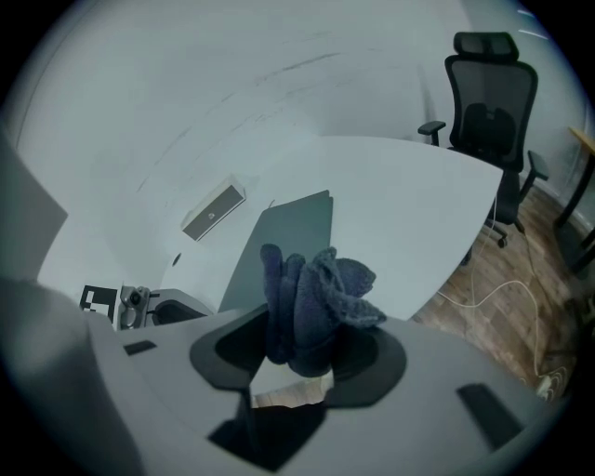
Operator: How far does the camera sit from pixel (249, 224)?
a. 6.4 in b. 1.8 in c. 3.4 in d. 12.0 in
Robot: d
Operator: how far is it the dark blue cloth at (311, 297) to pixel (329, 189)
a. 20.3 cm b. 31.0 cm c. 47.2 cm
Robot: a
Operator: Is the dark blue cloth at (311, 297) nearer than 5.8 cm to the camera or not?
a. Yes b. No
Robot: b
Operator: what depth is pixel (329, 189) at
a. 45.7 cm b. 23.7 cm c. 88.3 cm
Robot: b
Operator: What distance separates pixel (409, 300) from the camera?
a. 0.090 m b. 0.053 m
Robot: a
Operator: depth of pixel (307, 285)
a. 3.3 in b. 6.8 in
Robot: a
